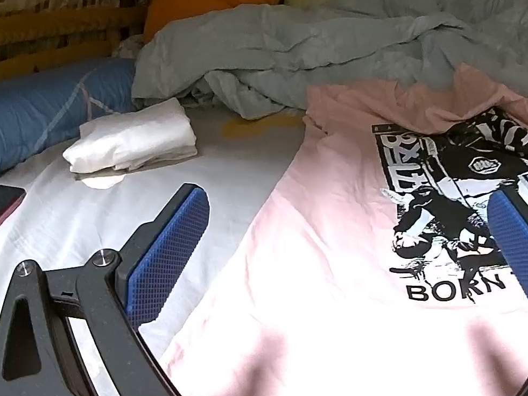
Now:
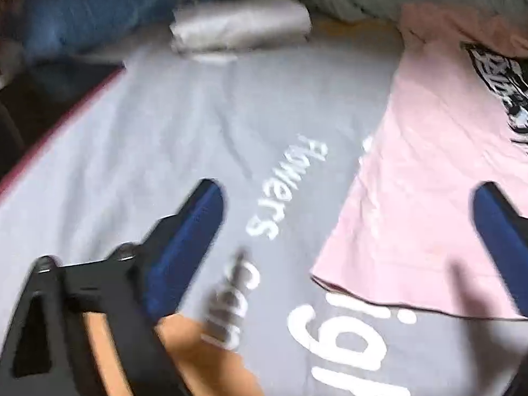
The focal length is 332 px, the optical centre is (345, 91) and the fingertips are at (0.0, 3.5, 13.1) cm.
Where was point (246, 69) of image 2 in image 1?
[126, 194]
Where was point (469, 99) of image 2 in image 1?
[348, 215]
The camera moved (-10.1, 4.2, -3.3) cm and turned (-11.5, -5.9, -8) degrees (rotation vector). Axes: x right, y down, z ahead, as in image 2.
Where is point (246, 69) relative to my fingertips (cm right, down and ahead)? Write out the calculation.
In image 1: (126, 194)
Lens distortion: too large to triangulate
Depth ≈ 34.1 cm
Right of the camera ≈ -10.5 cm
Down from the camera ≈ -2.3 cm
From the fingertips = (right, down, depth) - fingertips = (-10.5, -2.3, 34.1) - (0.0, 3.5, 13.1) = (-10.5, -5.8, 21.0) cm
If I closed now, would that point be between the fingertips? no
